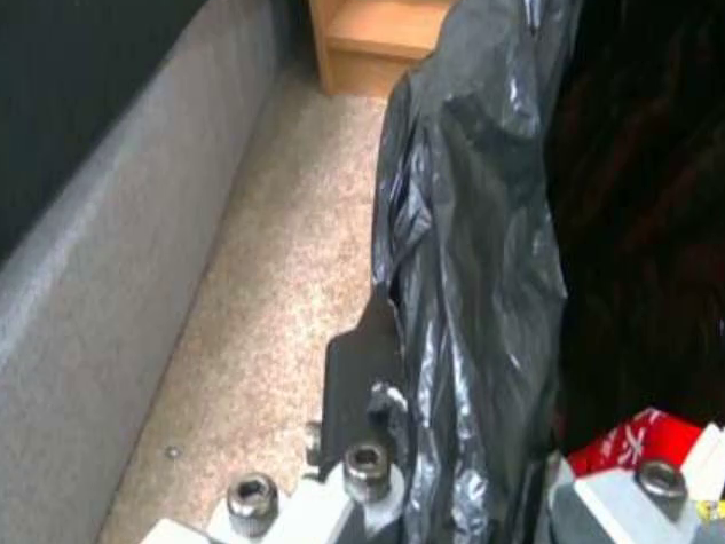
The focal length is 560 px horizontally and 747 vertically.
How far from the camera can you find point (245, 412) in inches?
19.47

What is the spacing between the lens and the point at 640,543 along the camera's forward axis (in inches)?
3.22

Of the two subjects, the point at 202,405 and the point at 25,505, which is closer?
the point at 25,505

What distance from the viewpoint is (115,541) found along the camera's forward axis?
1.455 feet

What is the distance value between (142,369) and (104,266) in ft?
0.318

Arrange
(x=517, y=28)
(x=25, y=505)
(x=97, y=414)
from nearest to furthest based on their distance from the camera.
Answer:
(x=517, y=28)
(x=25, y=505)
(x=97, y=414)

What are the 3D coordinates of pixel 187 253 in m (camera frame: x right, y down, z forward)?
(-0.177, -0.013, 0.557)

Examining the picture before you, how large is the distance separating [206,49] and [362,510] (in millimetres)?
539

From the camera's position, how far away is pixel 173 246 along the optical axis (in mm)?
528

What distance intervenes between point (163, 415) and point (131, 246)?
0.127m

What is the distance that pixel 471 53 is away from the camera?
124 mm

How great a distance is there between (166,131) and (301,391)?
0.213 meters

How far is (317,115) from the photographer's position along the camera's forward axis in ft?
2.425

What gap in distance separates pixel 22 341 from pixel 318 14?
479 millimetres

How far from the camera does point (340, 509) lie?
90 millimetres

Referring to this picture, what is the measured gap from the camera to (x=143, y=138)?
1.509ft

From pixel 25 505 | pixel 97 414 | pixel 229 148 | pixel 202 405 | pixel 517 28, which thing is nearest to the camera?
pixel 517 28

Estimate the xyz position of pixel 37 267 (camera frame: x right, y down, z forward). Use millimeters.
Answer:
(-217, -2, 361)

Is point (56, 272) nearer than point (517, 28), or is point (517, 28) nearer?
point (517, 28)

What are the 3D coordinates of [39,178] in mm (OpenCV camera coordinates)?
(-216, -47, 366)

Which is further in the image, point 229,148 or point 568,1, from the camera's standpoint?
point 229,148

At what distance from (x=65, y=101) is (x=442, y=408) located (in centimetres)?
36.5

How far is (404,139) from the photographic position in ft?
0.425
